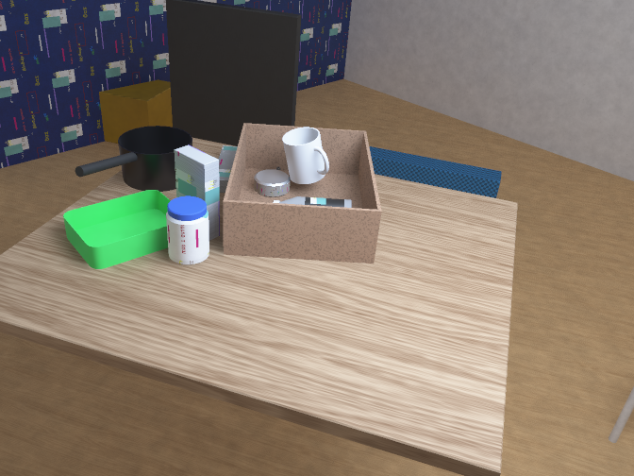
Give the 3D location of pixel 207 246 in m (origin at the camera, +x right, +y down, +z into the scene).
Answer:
(-0.211, 0.015, 1.156)

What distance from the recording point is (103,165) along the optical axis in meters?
1.246

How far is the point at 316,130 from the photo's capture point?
138.2 cm

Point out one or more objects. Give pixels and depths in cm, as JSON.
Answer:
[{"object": "pot", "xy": [144, 165], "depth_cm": 135.3}, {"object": "mug", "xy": [305, 157], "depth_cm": 135.4}, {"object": "tray", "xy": [117, 227], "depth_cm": 124.4}, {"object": "box", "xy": [199, 181], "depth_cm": 116.5}]

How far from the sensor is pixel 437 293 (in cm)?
114.0

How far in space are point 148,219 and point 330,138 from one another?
1.604 feet

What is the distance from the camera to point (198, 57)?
2520 millimetres

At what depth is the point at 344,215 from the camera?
1.148 metres

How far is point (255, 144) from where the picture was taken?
1.493 m

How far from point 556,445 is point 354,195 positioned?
1245mm

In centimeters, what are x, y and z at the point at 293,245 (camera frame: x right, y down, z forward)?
(-4.5, 1.4, 118.3)

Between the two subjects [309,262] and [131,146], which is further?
[131,146]

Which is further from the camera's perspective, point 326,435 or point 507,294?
point 326,435

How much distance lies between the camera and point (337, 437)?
2014 mm

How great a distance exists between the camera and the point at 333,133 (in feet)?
4.851

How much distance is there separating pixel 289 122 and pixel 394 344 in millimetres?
1689

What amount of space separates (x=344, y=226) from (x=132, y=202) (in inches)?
18.33

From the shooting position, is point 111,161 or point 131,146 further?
point 131,146
